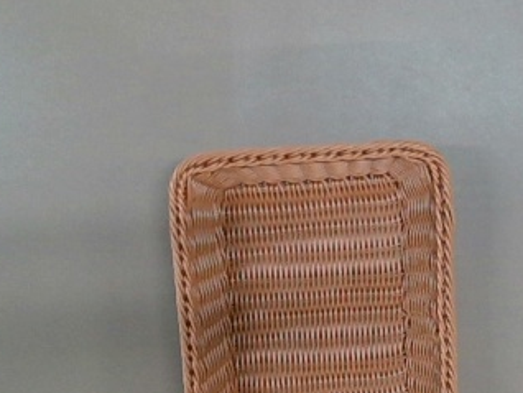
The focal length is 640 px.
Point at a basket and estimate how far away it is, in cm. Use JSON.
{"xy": [313, 252], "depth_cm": 61.5}
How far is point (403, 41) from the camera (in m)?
0.597
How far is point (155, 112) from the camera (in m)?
0.600
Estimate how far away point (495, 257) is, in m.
0.622
